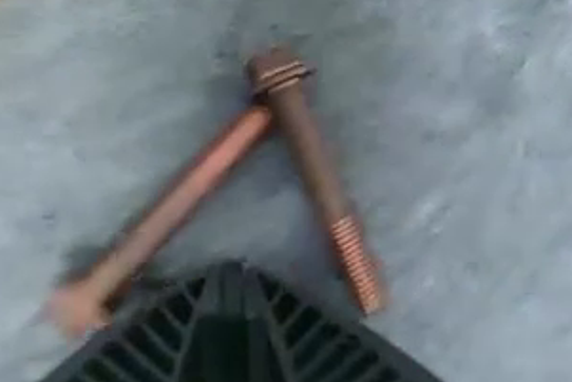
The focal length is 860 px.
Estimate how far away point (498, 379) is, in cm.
23.5
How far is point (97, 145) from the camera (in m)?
0.229
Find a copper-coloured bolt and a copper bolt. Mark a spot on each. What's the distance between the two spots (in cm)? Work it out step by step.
Copper-coloured bolt: pixel (274, 73), depth ≈ 22.5 cm
Copper bolt: pixel (80, 303), depth ≈ 20.6 cm
Offset in the image plane ≈ 7.3 cm
Depth offset = 22.5 - 20.6 = 1.9 cm
Total distance = √(offset in the image plane² + depth offset²) = √(7.3² + 1.9²) = 7.5 cm
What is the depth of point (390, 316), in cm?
23.3
